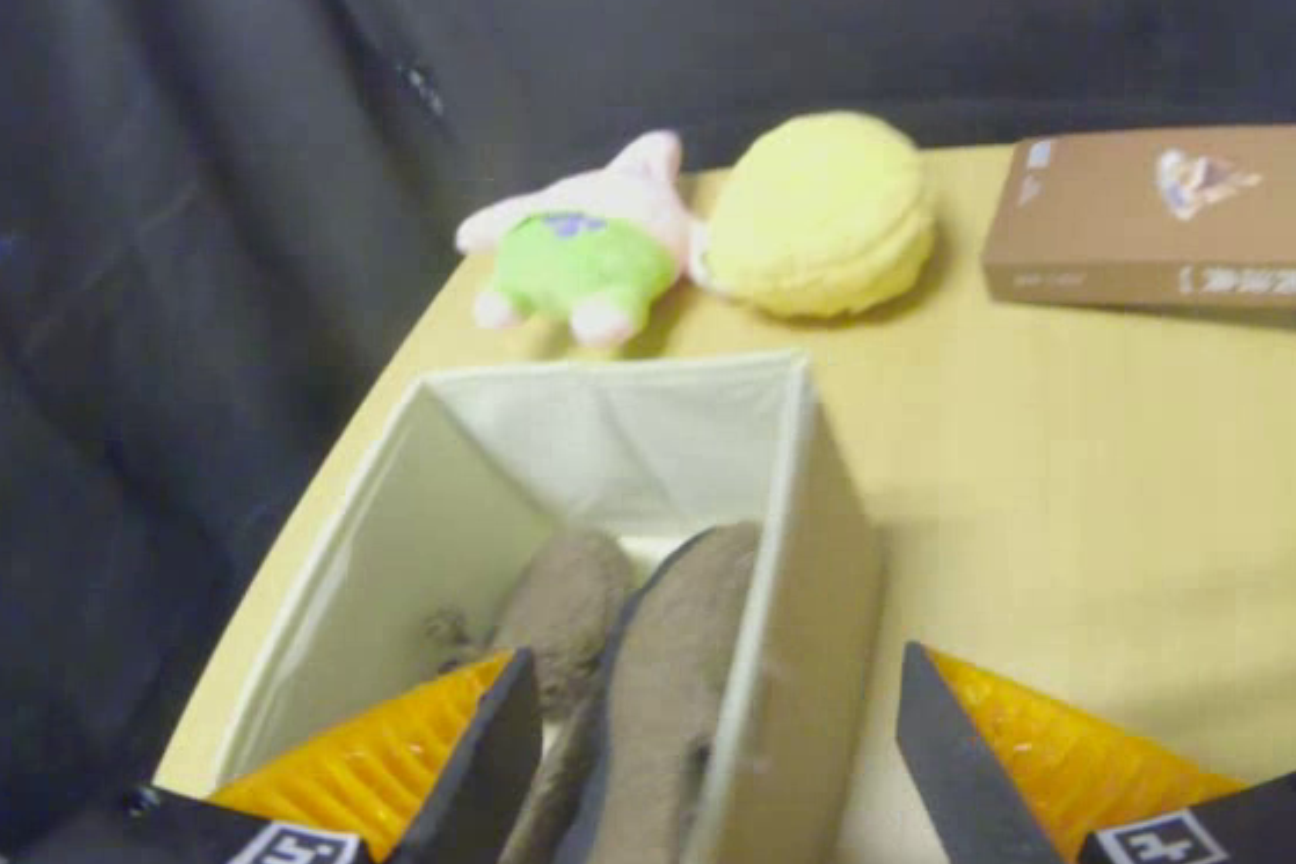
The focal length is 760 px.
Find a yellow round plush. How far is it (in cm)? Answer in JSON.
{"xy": [824, 204], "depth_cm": 47.5}
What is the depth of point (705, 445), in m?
0.325
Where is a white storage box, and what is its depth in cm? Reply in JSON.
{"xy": [650, 448], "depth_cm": 33.7}
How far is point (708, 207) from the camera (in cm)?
67.0
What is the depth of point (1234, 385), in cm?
38.5
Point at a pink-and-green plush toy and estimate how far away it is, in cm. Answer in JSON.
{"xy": [596, 239], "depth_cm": 53.1}
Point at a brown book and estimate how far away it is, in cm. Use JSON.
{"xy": [1165, 216], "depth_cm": 43.0}
